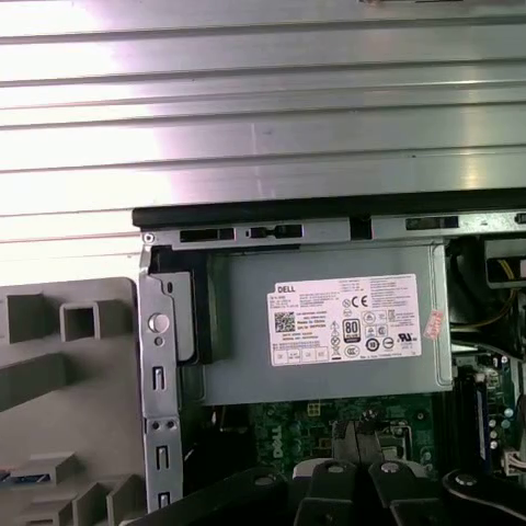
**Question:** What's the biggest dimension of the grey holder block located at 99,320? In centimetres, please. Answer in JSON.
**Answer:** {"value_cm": 5.3}

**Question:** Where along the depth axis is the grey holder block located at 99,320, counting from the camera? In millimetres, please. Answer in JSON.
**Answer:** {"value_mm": 333}

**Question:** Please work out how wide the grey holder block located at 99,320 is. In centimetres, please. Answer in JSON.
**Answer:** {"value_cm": 2.9}

